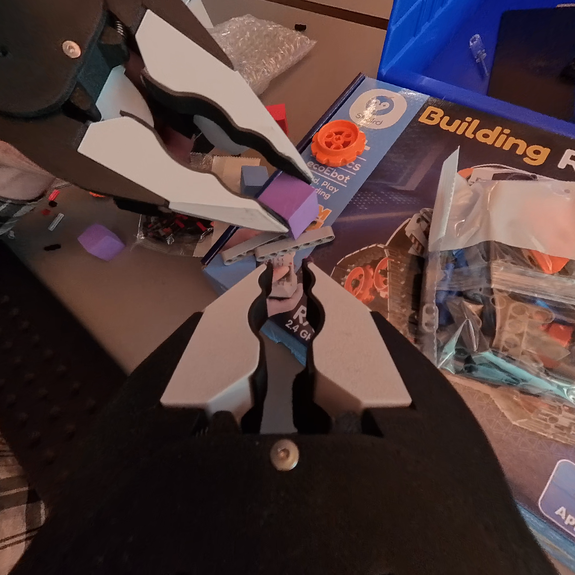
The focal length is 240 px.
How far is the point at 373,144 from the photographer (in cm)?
18.9

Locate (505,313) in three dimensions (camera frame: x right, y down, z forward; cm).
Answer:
(9.8, 1.2, 10.8)

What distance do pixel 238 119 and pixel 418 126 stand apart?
148 millimetres

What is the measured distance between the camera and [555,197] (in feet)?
0.41

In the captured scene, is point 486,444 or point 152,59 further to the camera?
point 152,59

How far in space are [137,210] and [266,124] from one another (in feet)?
0.28

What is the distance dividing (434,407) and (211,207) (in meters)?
0.12

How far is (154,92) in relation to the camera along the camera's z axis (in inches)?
4.58

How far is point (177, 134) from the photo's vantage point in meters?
0.16

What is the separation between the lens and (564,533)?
10.6 centimetres

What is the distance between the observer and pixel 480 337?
0.363 ft

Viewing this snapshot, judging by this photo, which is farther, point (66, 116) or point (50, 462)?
point (50, 462)

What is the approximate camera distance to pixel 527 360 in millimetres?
104

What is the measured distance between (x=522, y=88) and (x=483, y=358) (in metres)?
0.31

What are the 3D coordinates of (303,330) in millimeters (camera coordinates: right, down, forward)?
(10, 27, 151)

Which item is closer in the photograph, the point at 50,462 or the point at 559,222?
the point at 559,222

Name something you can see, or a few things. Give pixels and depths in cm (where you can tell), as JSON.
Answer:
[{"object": "red cube", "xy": [277, 115]}, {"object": "brown desk", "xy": [140, 295], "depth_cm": 24.4}, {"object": "blue cube", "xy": [253, 183]}]

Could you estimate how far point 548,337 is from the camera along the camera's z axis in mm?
106
